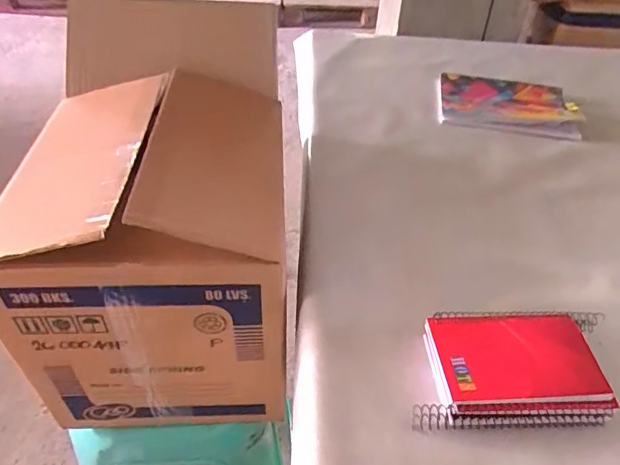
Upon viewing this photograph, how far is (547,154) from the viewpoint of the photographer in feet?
2.123

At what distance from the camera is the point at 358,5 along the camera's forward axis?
2563 mm

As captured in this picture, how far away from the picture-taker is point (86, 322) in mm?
469

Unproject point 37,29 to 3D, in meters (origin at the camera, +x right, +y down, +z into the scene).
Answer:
(-1.127, -0.838, 2.100)

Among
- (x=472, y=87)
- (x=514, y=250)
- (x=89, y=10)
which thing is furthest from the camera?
(x=472, y=87)

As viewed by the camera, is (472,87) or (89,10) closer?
(89,10)

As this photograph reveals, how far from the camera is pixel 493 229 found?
54.8 centimetres

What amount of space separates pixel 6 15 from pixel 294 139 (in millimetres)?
1362

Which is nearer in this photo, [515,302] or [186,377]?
[515,302]

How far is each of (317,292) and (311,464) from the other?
16.4 cm

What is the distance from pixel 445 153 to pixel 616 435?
14.97 inches

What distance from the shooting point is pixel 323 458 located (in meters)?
0.359

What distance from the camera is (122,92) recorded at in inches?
23.61

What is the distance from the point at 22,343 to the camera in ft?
1.587

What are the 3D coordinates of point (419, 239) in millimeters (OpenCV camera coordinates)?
(121, 9, 548)

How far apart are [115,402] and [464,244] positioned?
0.429 meters

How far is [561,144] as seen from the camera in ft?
2.185

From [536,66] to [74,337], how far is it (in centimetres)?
83.1

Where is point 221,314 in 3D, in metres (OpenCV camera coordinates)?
(-0.085, 0.079, 0.477)

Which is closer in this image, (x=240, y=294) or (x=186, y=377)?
(x=240, y=294)

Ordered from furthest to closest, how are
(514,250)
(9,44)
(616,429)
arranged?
(9,44) > (514,250) > (616,429)

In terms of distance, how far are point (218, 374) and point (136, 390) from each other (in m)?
0.095

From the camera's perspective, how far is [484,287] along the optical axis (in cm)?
47.5
